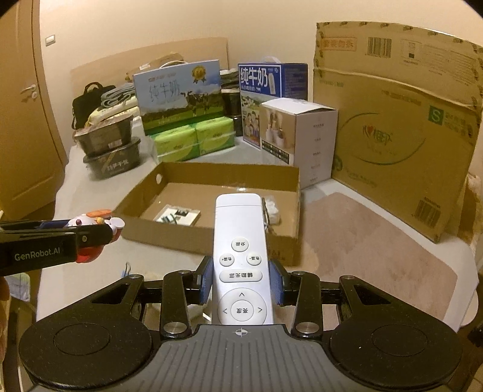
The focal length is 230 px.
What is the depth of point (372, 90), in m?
0.340
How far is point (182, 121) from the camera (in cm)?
65.2
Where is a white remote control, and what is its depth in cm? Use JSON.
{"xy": [242, 298], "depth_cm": 12.1}
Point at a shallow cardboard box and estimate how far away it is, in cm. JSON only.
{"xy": [193, 185], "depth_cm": 53.9}
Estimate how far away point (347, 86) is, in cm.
38.6
